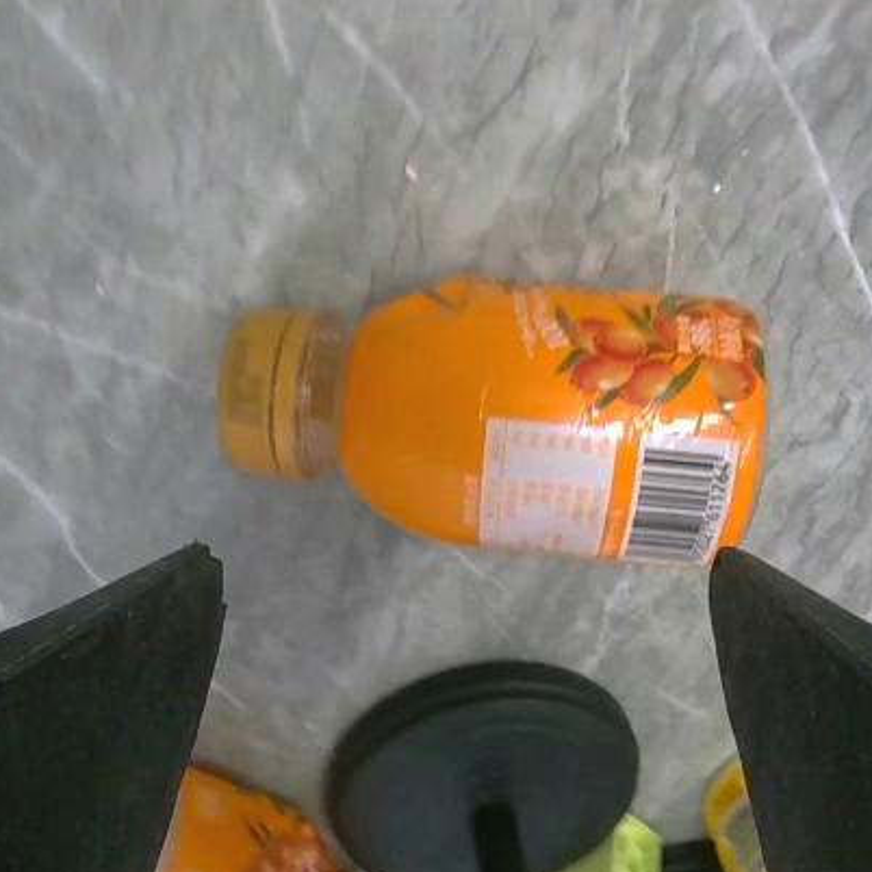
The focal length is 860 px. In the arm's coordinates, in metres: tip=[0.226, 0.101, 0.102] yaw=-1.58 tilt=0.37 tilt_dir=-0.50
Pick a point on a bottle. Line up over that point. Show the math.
Bottle: at (502, 415)
Where the gripper would land: (439, 475)
Error right in the image ≈ 0.013 m
Error up in the image ≈ 0.013 m
Image right, in the arm's axes = (cos(yaw), sin(yaw)) = (cos(-1.58), sin(-1.58)) = (-0.009, -1.000)
Image up, in the arm's axes = (-sin(yaw), cos(yaw)) = (1.000, -0.009)
Move = error right × image right + error up × image up = 0.013 × (-0.009, -1.000) + 0.013 × (1.000, -0.009) = (0.013, -0.013) m
Target = tip + move = (0.226, 0.101) + (0.013, -0.013) = (0.239, 0.088) m
Distance to move = √(0.013² + (-0.013)²) = 0.018 m
Lined up before moving (within 0.02 m)? 0.018 < 0.02, so yes
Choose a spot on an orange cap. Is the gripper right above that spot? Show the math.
Orange cap: at (261, 372)
Where the gripper would land: (439, 475)
Error right in the image ≈ -0.035 m
Error up in the image ≈ 0.014 m
Image right, in the arm's axes = (cos(yaw), sin(yaw)) = (cos(-1.58), sin(-1.58)) = (-0.009, -1.000)
Image up, in the arm's axes = (-sin(yaw), cos(yaw)) = (1.000, -0.009)
Move = error right × image right + error up × image up = -0.035 × (-0.009, -1.000) + 0.014 × (1.000, -0.009) = (0.014, 0.035) m
Target = tip + move = (0.226, 0.101) + (0.014, 0.035) = (0.240, 0.136) m
Distance to move = √(0.014² + 0.035²) = 0.038 m
Lined up (within 0.02 m)? 0.038 ≥ 0.02, so no
